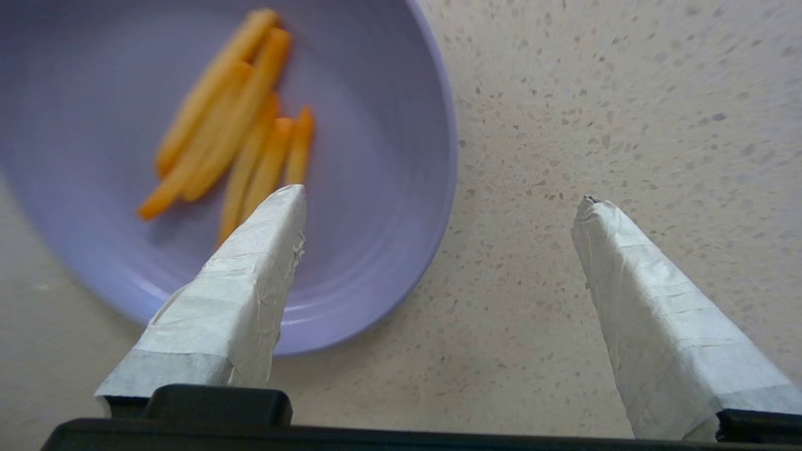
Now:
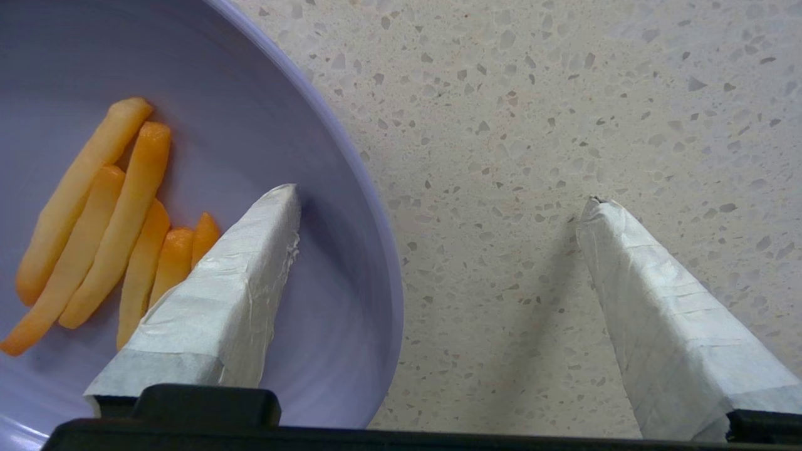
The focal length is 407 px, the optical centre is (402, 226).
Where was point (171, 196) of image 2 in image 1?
[283, 90]
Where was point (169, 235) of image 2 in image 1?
[277, 121]
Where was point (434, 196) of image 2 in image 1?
[488, 101]
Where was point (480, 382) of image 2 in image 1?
[513, 277]
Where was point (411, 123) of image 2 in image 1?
[475, 37]
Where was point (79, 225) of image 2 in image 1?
[211, 109]
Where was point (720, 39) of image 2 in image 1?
out of view
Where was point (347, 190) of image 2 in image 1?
[420, 91]
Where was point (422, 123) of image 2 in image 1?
[484, 38]
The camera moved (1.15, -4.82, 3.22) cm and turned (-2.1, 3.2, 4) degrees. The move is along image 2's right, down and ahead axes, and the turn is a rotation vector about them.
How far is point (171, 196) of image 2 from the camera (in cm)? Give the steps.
Match in image 1: (283, 90)
Lens distortion: small
Without the rotation = (283, 90) rotated by (2.1, -3.2, -4) degrees = (246, 80)
Parallax in y = 80 - 196 = -116 px
Pixels from centre = 80 - 226 = -146 px
Depth = (focal length · move down - pixels from centre · move ahead) / parallax = (407 · (-4.82) - (-146) · 3.22) / (-116) = (-1961.74 - (-470.12)) / (-116) = -1491.62 / (-116) = 12.9 cm
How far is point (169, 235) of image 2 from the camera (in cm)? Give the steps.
Match in image 1: (277, 121)
Lens distortion: small
Without the rotation = (277, 121) rotated by (2.1, -3.2, -4) degrees = (242, 113)
Parallax in y = 113 - 235 = -122 px
Pixels from centre = 113 - 226 = -113 px
Depth = (focal length · move down - pixels from centre · move ahead) / parallax = (407 · (-4.82) - (-113) · 3.22) / (-122) = (-1961.74 - (-363.86)) / (-122) = -1597.88 / (-122) = 13.1 cm
